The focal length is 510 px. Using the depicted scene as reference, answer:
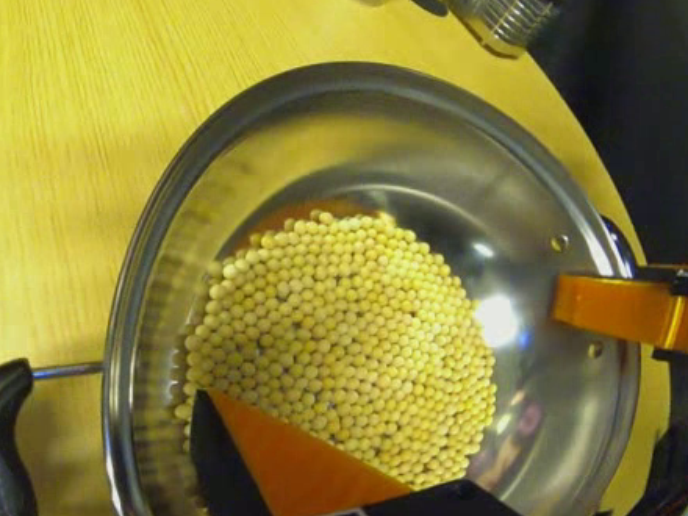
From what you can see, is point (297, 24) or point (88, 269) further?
point (297, 24)

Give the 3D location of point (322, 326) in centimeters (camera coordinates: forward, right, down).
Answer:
(21.3, -0.8, 3.2)

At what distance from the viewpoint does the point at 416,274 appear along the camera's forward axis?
0.249 meters

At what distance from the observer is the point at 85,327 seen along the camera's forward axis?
0.171 meters

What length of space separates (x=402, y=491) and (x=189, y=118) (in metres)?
0.218

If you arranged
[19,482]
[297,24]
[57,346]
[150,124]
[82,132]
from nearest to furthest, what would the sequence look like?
[19,482] → [57,346] → [82,132] → [150,124] → [297,24]

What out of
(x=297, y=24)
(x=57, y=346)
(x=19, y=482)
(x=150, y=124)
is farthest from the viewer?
(x=297, y=24)

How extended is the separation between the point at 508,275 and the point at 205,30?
243 mm

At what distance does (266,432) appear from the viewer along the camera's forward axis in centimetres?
12.5

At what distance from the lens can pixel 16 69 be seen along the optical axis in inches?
7.69

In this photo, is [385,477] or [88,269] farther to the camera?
[88,269]

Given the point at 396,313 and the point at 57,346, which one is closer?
the point at 57,346

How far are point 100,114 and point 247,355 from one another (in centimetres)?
14.8

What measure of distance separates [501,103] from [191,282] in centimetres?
37.0

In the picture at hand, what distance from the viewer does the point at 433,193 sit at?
0.248 meters

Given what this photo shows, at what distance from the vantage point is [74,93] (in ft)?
0.684

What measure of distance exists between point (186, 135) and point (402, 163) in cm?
10.8

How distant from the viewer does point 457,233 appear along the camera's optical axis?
257 millimetres

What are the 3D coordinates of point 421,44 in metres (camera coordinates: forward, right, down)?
(0.408, 0.086, -0.199)

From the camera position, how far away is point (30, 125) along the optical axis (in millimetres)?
188

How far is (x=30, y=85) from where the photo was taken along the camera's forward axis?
197mm

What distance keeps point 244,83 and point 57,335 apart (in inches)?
7.58

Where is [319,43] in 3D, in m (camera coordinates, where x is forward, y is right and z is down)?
(0.330, -0.005, -0.168)
